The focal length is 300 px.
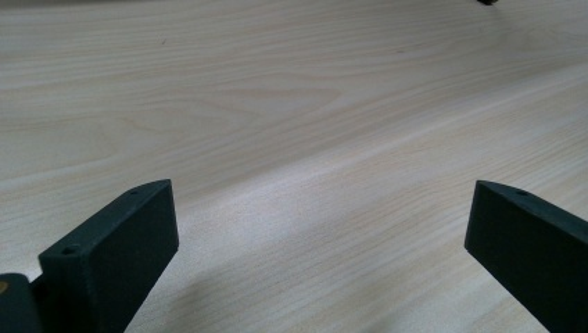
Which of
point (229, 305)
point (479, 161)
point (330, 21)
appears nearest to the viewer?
point (229, 305)

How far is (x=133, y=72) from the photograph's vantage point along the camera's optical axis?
21.7 cm

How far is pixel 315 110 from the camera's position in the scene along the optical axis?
223mm

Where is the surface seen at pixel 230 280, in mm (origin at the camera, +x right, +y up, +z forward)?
(-30, -54, 141)

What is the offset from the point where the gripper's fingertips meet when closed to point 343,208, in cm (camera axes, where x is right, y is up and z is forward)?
(1.9, -1.7, 6.1)

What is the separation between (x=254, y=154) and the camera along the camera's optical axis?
188mm

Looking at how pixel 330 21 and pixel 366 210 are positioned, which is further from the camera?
pixel 330 21

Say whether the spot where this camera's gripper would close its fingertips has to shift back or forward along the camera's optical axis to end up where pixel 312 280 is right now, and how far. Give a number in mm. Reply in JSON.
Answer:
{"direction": "forward", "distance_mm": 32}

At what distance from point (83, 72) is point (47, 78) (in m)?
0.021

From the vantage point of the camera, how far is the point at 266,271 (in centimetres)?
14.6

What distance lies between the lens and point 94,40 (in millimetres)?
232

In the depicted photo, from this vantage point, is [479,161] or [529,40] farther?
[529,40]

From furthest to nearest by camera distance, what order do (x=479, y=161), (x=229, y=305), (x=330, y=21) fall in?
(x=330, y=21)
(x=479, y=161)
(x=229, y=305)

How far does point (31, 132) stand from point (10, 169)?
0.088 feet

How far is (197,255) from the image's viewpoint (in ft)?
0.480

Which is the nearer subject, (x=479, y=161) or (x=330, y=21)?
(x=479, y=161)

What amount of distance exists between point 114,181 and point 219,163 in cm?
5.6

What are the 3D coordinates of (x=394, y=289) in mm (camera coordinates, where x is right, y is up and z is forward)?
(50, -61, 149)

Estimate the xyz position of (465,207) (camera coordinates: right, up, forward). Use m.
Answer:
(0.106, -0.025, 0.186)

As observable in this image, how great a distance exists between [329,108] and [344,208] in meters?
0.085

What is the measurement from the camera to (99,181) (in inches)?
6.25

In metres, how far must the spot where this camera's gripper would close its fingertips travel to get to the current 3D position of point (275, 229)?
0.057

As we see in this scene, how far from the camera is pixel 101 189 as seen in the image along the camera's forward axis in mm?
156

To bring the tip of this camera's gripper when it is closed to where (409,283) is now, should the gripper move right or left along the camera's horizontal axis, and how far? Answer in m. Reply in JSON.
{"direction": "right", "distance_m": 0.049}

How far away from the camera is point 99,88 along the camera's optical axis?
20.3cm

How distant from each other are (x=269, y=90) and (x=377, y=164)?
3.81 inches

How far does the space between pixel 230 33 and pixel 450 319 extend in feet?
0.861
